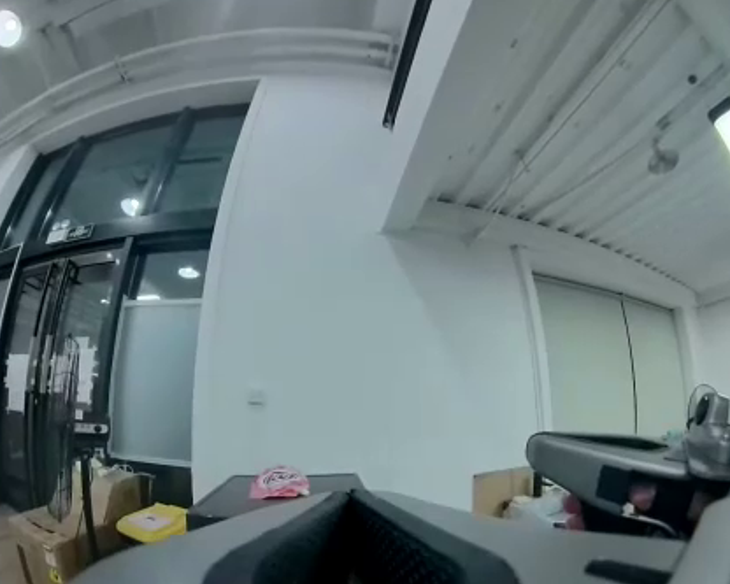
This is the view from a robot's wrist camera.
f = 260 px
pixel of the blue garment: not visible
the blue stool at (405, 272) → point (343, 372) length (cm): not in the image
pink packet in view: yes
